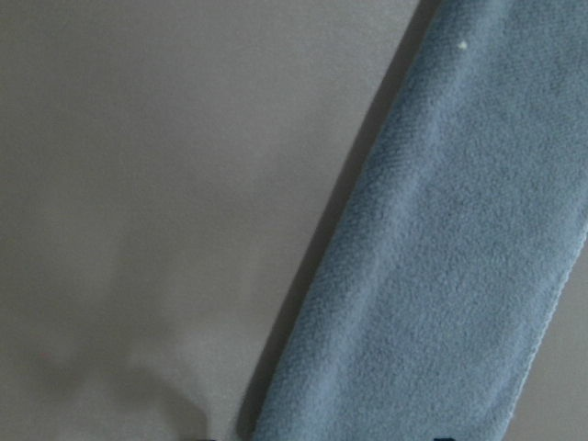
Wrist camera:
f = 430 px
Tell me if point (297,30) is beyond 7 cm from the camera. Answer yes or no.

Yes

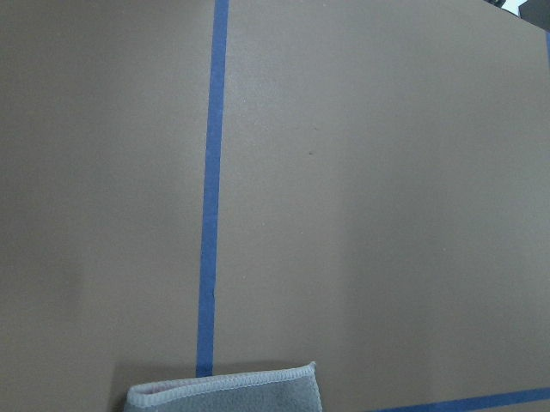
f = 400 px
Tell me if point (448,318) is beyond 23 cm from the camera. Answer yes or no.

Yes

